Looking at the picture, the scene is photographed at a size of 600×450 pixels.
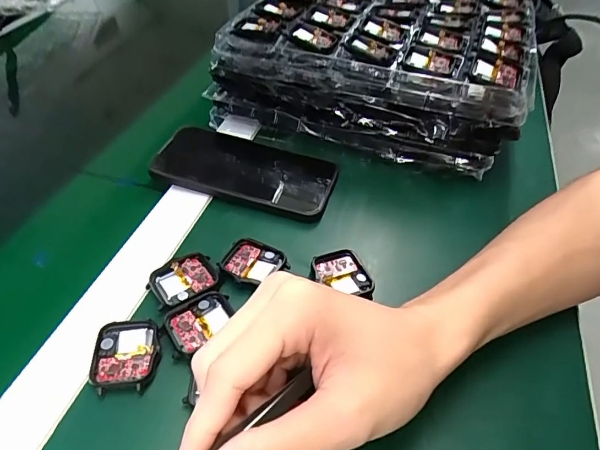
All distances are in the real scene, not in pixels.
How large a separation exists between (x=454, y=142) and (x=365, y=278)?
150mm

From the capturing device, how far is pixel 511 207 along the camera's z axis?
18.68 inches

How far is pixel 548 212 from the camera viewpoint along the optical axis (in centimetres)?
31.8

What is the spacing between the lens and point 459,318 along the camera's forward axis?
242 millimetres

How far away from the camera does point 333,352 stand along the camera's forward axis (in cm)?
20.1

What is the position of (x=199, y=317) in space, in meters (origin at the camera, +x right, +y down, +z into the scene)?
(-0.067, 0.062, 0.295)

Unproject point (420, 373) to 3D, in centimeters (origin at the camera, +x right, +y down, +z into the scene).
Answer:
(5.8, 7.2, 21.1)

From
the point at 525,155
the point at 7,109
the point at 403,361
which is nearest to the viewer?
the point at 403,361

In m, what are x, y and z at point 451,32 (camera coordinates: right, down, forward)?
(0.145, -0.185, 0.422)

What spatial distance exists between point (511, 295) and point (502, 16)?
33.4 centimetres

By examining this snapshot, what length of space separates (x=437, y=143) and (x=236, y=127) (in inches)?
8.21

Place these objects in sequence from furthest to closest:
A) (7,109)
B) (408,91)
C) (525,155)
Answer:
(7,109) → (525,155) → (408,91)

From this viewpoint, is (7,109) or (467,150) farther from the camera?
(7,109)

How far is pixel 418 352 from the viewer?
0.712 ft

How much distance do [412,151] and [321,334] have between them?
25.5cm

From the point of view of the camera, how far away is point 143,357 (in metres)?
0.273

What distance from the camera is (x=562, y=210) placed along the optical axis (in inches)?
12.29

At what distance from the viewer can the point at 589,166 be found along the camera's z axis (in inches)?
70.03

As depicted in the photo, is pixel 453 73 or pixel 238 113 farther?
pixel 238 113

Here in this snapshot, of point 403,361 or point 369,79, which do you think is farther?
point 369,79

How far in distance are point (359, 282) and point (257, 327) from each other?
134 millimetres

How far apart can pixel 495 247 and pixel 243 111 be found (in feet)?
0.919

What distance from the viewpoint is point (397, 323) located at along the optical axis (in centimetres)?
22.7
